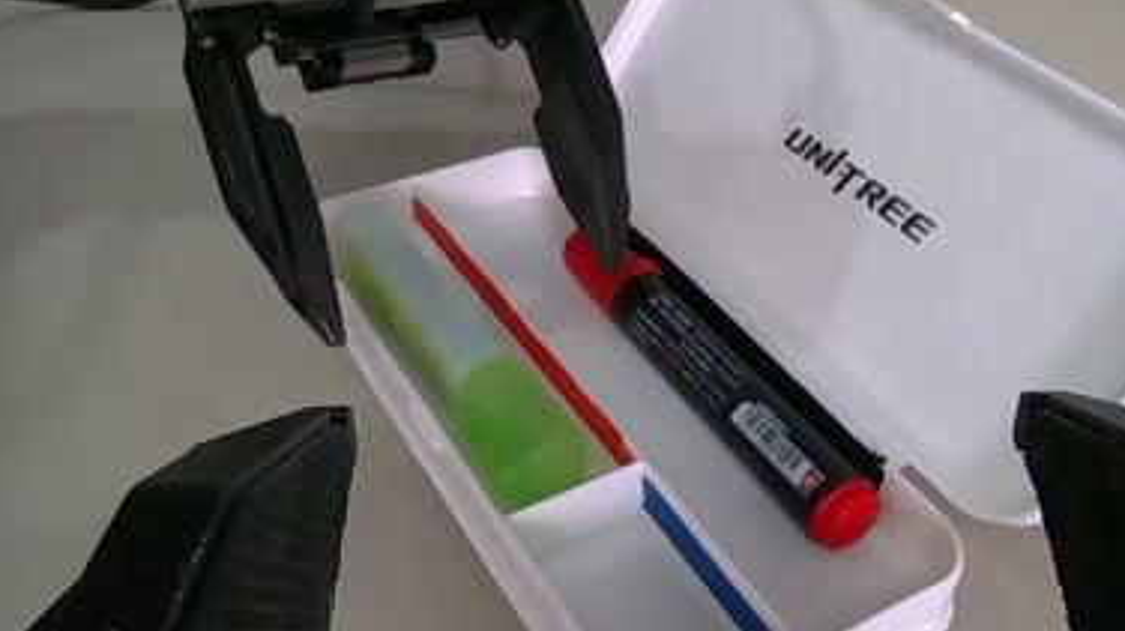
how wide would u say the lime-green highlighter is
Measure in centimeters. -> 2.5 centimeters
